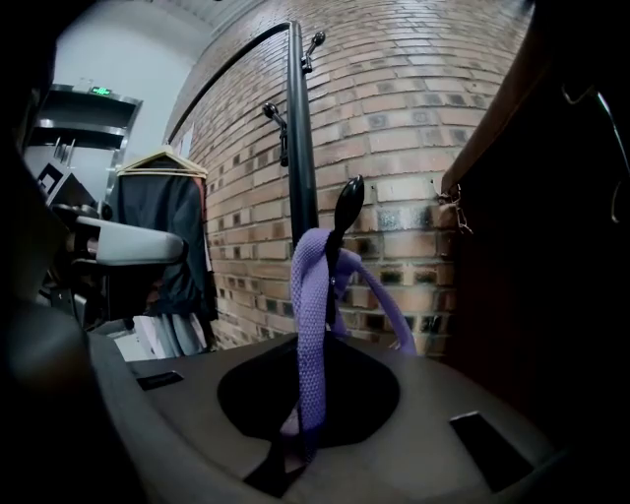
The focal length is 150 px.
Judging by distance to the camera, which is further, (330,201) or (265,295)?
(265,295)

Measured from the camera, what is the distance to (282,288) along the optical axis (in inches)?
17.63

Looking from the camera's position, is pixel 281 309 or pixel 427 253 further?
pixel 281 309

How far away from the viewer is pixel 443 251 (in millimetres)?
261

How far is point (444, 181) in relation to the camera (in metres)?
0.171

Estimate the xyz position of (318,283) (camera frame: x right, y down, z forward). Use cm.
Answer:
(0.2, 1.9, 9.2)

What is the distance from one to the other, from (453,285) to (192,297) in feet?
2.986

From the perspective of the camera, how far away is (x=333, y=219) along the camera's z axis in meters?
0.357

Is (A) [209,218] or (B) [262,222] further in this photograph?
(A) [209,218]

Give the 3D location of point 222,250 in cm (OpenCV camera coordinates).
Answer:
(-38.8, -0.9, 56.7)

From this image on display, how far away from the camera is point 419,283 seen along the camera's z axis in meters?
0.287

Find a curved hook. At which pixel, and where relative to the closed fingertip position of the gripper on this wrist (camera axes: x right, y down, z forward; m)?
(346, 202), offset (0.030, -0.092, 0.003)

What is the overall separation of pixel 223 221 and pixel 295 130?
56.0 cm

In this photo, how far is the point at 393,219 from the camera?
300 mm

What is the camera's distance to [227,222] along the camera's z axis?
0.538m

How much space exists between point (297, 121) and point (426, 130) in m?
0.337

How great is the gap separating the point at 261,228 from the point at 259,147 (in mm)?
294

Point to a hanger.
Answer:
[164, 172]

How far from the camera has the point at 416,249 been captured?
28.5 cm
